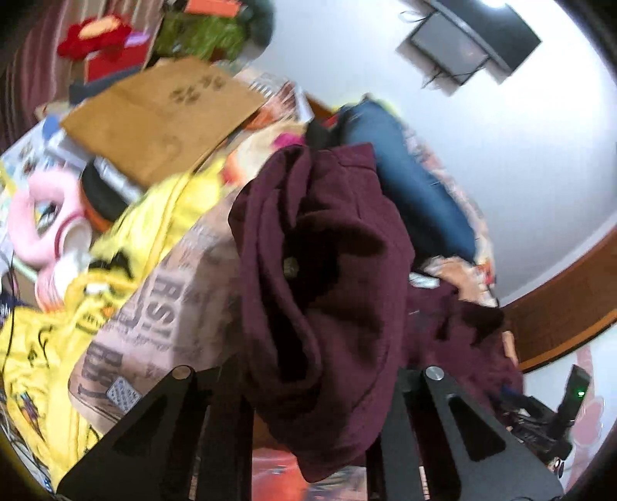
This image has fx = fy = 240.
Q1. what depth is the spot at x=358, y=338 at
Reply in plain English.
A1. The camera sees the spot at x=358, y=338 at a depth of 62 millimetres.

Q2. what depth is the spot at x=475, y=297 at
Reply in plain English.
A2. The camera sees the spot at x=475, y=297 at a depth of 429 millimetres.

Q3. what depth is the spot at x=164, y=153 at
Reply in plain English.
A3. The camera sees the spot at x=164, y=153 at a depth of 334 millimetres.

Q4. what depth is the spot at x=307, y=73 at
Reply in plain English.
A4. The camera sees the spot at x=307, y=73 at a depth of 1162 millimetres.

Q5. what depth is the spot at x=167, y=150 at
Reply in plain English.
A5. The camera sees the spot at x=167, y=150 at a depth of 340 millimetres.

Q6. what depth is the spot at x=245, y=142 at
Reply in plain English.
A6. The camera sees the spot at x=245, y=142 at a depth of 415 millimetres.

